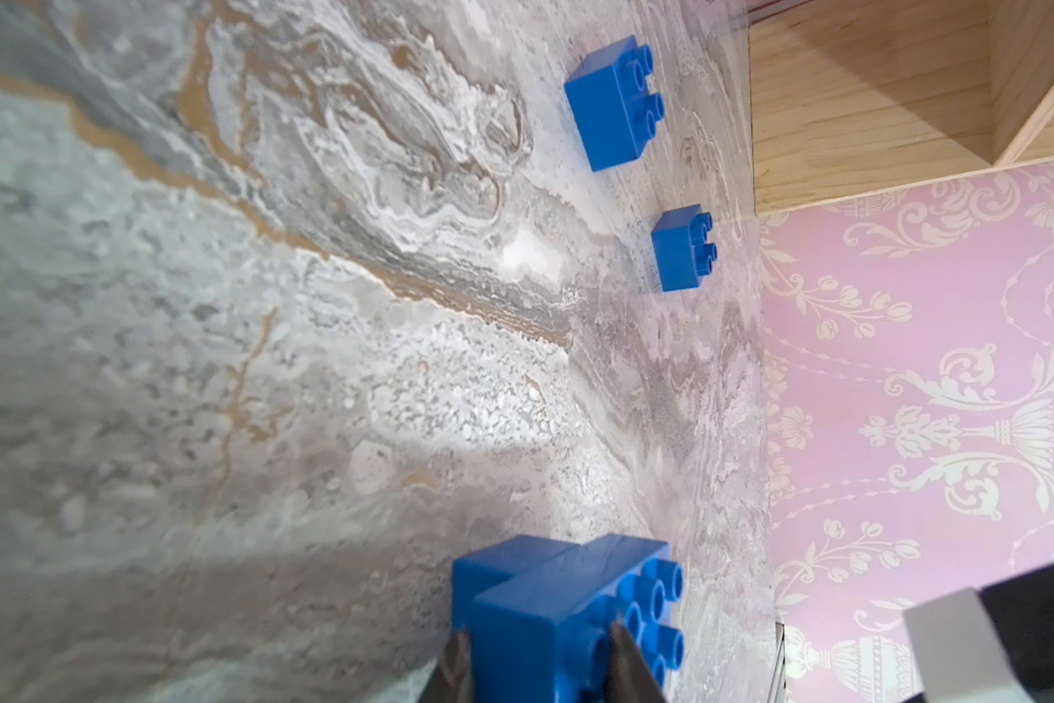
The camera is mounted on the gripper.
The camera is 0.082 meters above the table.
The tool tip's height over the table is 0.029 meters.
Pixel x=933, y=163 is 0.159 meters above the table.
